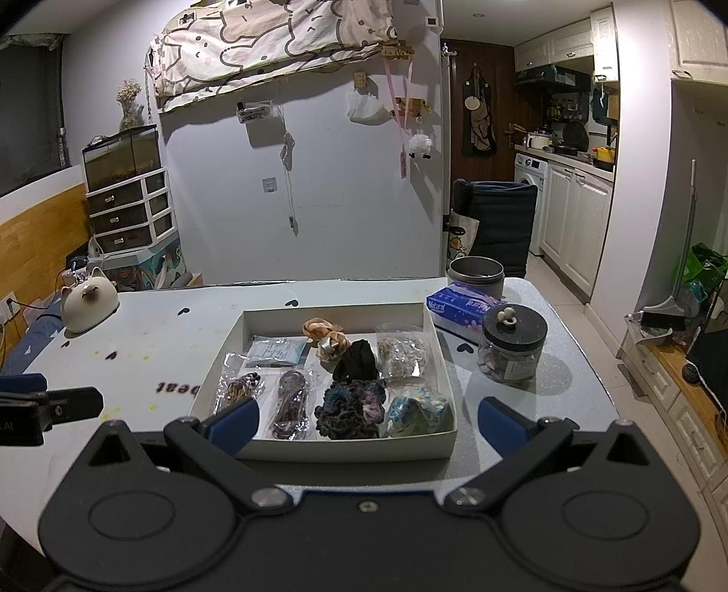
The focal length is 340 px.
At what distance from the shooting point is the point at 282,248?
1.367 metres

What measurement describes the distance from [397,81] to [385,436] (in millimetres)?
1148

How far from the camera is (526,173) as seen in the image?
8.474ft

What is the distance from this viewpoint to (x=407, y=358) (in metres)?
0.476

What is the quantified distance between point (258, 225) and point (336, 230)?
33.3 cm

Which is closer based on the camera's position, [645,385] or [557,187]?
[645,385]

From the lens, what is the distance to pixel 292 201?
125.9 cm

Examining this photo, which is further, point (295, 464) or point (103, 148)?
point (103, 148)

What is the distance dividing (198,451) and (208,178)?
1.432 m

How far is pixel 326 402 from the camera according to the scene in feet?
1.310

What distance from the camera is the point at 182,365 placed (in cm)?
52.6

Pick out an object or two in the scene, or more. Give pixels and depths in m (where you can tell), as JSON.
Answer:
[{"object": "dark blue knitted scrunchie", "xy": [350, 407], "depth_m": 0.372}, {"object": "white shallow box", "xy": [345, 450], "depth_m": 0.344}, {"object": "black lid", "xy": [511, 345], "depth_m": 0.424}, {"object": "light blue patterned scrunchie", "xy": [419, 412], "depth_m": 0.345}, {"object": "metal tin", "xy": [476, 273]}, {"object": "blue tissue pack", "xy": [462, 307], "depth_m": 0.536}]

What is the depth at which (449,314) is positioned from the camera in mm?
550

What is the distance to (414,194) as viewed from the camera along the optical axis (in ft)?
4.038

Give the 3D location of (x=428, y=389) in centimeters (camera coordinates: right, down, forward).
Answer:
(6.5, 8.2, 37.7)

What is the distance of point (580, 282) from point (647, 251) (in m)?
0.761

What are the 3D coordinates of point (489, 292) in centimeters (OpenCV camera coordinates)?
(22.3, -4.6, 61.3)

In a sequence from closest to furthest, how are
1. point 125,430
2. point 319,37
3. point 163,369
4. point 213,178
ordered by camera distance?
point 125,430 < point 163,369 < point 319,37 < point 213,178
